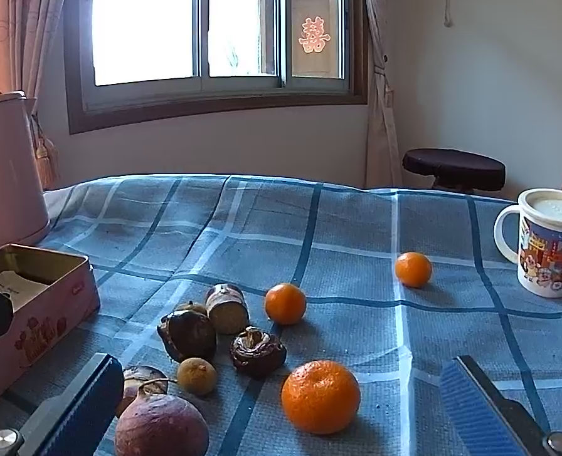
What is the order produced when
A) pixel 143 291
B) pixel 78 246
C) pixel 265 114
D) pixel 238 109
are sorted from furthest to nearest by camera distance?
pixel 265 114 → pixel 238 109 → pixel 78 246 → pixel 143 291

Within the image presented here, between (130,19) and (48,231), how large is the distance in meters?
1.127

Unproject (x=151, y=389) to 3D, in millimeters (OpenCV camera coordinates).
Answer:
(-76, 94, 203)

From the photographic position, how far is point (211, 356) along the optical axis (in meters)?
0.269

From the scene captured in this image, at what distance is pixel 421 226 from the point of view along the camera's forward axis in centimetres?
44.7

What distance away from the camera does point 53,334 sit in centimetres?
27.6

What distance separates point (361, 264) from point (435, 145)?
2296 mm

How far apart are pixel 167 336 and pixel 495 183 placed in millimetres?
2024

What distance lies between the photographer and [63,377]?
9.49 inches

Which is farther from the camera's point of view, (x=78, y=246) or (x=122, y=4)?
(x=122, y=4)

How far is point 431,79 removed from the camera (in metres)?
2.293

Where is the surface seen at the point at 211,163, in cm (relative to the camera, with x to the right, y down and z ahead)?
(-29.7, -27.8, 162.4)

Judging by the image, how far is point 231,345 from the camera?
0.872 ft

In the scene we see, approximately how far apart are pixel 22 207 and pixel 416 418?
0.552 metres

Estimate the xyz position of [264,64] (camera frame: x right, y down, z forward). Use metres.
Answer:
(-0.084, -0.841, 1.846)

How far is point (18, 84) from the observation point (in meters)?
0.887

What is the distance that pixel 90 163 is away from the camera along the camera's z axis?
3.994 ft

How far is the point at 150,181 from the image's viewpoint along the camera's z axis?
558 mm

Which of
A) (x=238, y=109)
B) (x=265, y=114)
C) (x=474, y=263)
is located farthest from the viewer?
(x=265, y=114)

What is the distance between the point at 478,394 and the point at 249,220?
16.20 inches

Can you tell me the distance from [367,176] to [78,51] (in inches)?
75.73

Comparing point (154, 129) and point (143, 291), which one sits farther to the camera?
point (154, 129)

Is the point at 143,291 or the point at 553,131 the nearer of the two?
the point at 143,291
